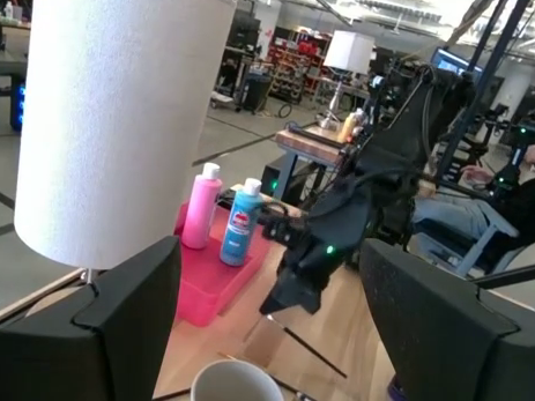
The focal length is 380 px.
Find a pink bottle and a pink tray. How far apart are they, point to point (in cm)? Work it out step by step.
Pink bottle: pixel (207, 185), depth: about 67.0 cm
Pink tray: pixel (213, 281), depth: about 64.3 cm
Offset in the image plane: about 16.6 cm
Depth offset = 67.0 - 64.3 = 2.7 cm
Distance = sqrt(offset in the image plane^2 + depth offset^2) = sqrt(16.6^2 + 2.7^2) = 16.8 cm
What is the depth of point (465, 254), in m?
2.035
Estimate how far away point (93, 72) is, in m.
0.267
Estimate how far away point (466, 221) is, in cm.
207.0
